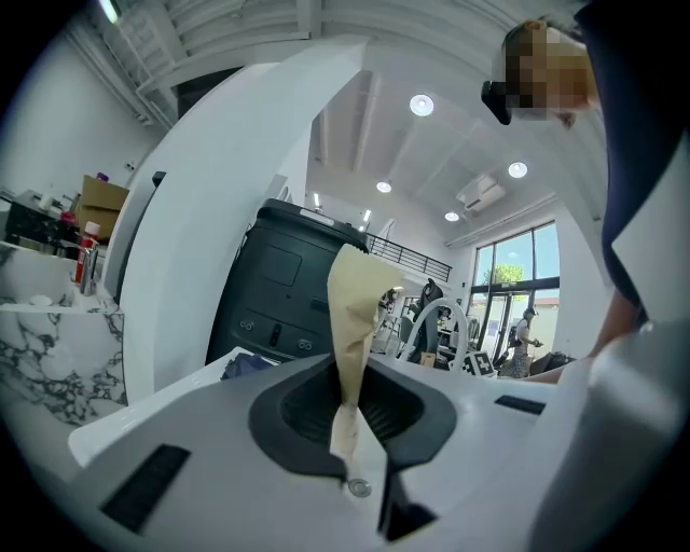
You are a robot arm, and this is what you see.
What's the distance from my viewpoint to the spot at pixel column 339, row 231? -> It's roughly 0.572 m from the lens.
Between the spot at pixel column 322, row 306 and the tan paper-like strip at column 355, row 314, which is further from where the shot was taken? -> That would be the spot at pixel column 322, row 306.
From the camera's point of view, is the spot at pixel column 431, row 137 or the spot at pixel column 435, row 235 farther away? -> I think the spot at pixel column 435, row 235.
